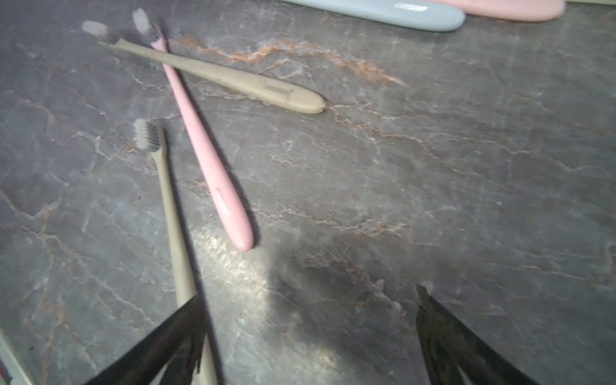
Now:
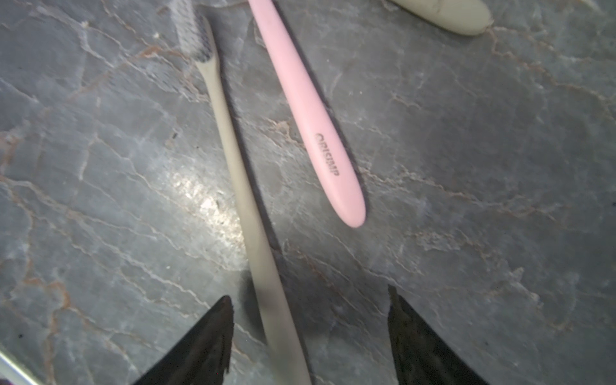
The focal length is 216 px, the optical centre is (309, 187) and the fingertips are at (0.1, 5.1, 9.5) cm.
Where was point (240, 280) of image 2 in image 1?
[173, 299]
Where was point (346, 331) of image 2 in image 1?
[247, 341]
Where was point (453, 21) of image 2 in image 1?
[300, 107]
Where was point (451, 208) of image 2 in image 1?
[319, 233]
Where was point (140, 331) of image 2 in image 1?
[105, 343]
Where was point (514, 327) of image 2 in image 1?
[384, 335]
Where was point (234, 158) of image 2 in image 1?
[171, 209]
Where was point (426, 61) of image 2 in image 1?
[292, 132]
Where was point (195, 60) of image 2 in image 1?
[149, 151]
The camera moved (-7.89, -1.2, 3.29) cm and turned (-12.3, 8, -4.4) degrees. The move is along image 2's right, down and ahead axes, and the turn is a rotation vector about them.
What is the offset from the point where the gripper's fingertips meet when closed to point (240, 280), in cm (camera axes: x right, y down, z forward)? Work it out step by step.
Match in image 1: (173, 299)
Lens distortion: small
With the camera's turn undone = (173, 299) rotated by (12.3, -8, 4.4) degrees = (133, 242)
Disparity in x = 133 − 240 = -107 px
Pixels from centre = 133 − 309 = -176 px
Depth = (focal length × move right − pixels from centre × move ahead) ÷ disparity = (216 × (-7.89) − (-176) × 3.29) ÷ (-107) = (-1704.24 − (-579.04)) ÷ (-107) = -1125.2 ÷ (-107) = 10.5 cm
Right of the camera ≈ -3.4 cm
Down from the camera ≈ 4.2 cm
From the fingertips = (right, down, depth) − fingertips = (-3.4, 4.2, 10.5) − (0.1, 5.1, 9.5) = (-3.5, -0.9, 1.0) cm
Is that point where the fingertips would close? maybe
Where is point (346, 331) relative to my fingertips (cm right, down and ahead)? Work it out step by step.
Match in image 1: (247, 341)
Lens distortion: small
With the camera's turn undone = (247, 341) rotated by (12.3, -8, 4.4) degrees = (213, 280)
Disparity in x = 213 − 346 = -133 px
Pixels from centre = 213 − 309 = -96 px
Depth = (focal length × move right − pixels from centre × move ahead) ÷ disparity = (216 × (-7.89) − (-96) × 3.29) ÷ (-133) = (-1704.24 − (-315.84)) ÷ (-133) = -1388.4 ÷ (-133) = 10.4 cm
Right of the camera ≈ 1.8 cm
Down from the camera ≈ 6.5 cm
From the fingertips = (right, down, depth) − fingertips = (1.8, 6.5, 10.4) − (0.1, 5.1, 9.5) = (1.7, 1.4, 0.9) cm
Is that point where the fingertips would close? maybe
